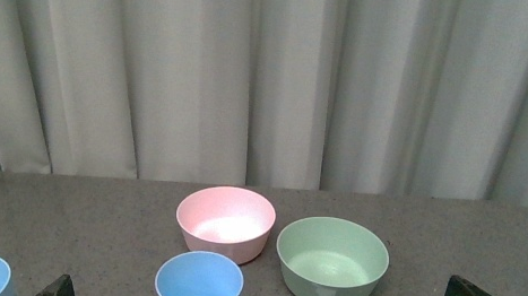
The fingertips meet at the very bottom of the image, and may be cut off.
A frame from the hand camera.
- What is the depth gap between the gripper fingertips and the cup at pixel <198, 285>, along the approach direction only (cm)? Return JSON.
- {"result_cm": 25.3}
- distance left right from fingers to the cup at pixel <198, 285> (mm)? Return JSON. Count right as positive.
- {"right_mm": -23}
